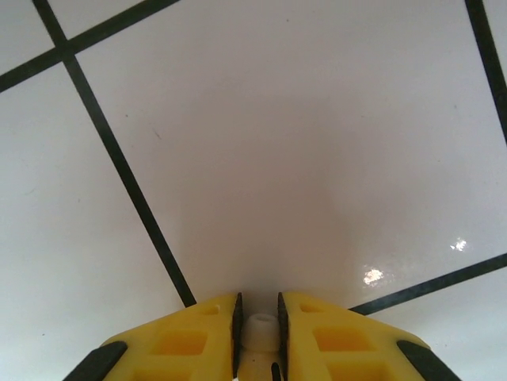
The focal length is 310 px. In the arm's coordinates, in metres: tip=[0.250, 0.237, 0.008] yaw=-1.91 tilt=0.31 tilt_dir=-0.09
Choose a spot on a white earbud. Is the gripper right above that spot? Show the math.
White earbud: pixel (261, 332)
Where the gripper would land: (260, 309)
Gap right in the image ~ 0.001 m
Gap up in the image ~ -0.002 m
Image right, in the arm's axes = (cos(yaw), sin(yaw)) = (cos(-1.91), sin(-1.91)) = (-0.333, -0.943)
Image up, in the arm's axes = (-sin(yaw), cos(yaw)) = (0.943, -0.333)
Move = gap right * image right + gap up * image up = 0.001 * (-0.333, -0.943) + (-0.002) * (0.943, -0.333) = (-0.002, 0.000) m
Target = tip + move = (0.250, 0.237) + (-0.002, 0.000) = (0.248, 0.237) m
Length of the move = sqrt((-0.002)**2 + 0.000**2) = 0.002 m
Lined up (within 0.02 m)? 0.002 < 0.02, so yes
